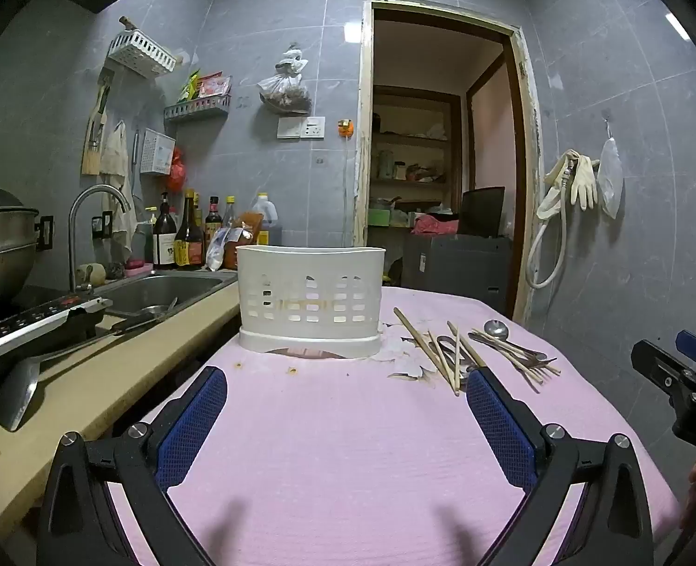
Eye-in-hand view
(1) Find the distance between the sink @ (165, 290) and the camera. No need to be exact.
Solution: About 76 cm.
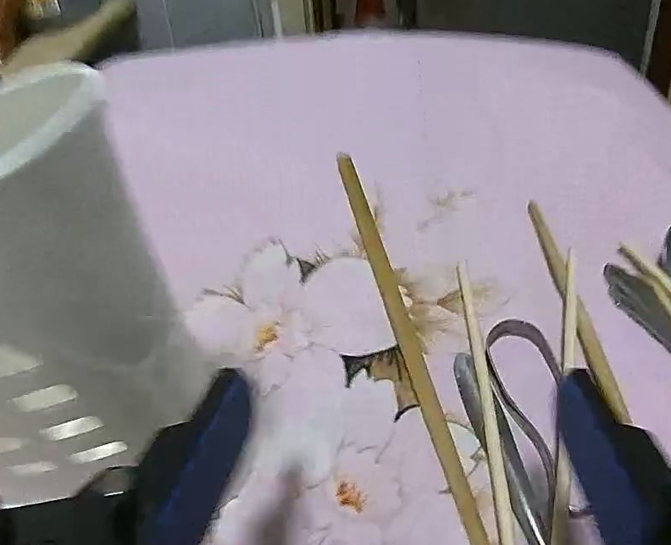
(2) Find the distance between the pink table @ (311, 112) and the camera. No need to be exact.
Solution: About 32 cm.
